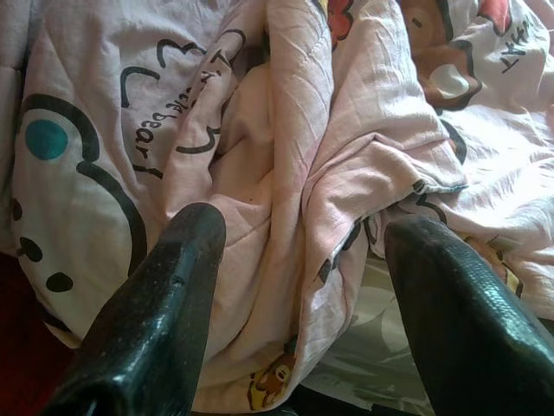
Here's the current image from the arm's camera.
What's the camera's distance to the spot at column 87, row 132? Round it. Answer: 10 in
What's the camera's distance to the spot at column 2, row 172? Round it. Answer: 10 in
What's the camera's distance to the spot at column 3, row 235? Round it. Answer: 11 in
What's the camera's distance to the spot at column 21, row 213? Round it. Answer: 10 in
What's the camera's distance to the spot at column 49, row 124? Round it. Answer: 9 in
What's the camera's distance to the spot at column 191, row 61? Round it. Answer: 11 in
